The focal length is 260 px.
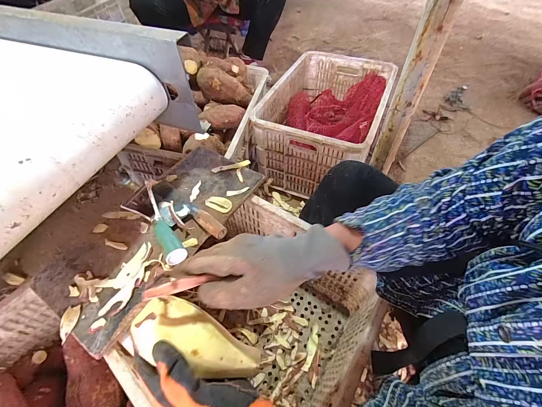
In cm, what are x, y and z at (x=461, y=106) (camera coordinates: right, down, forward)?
(92.4, -46.9, 125.4)

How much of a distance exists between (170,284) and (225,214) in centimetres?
29.5

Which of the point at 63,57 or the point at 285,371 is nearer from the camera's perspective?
the point at 63,57

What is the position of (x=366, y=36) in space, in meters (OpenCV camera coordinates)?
(0.656, -1.140, 1.765)

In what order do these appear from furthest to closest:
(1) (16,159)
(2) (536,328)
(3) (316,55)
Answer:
(3) (316,55), (1) (16,159), (2) (536,328)

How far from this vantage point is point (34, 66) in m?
0.499

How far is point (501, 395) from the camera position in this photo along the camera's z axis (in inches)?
8.06

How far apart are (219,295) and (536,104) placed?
1682 millimetres

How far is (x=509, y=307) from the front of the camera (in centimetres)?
22.0

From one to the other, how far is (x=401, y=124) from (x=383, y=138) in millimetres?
48

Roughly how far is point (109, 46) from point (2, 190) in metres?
0.334

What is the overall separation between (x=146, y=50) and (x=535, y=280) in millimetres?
616

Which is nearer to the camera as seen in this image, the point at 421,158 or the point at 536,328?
the point at 536,328

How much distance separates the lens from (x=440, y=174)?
32.8 centimetres

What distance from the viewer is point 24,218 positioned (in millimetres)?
350

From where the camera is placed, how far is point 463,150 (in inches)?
42.52

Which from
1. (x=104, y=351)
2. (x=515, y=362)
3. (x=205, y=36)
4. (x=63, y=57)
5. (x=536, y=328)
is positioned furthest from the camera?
(x=205, y=36)

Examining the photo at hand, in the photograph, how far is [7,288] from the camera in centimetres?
73.7

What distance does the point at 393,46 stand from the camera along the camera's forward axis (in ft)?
5.337

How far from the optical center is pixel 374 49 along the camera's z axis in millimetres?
1653

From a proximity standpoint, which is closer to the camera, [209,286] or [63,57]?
[209,286]

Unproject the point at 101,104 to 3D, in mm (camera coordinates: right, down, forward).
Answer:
(-287, -168, 438)

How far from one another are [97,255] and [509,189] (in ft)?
2.014
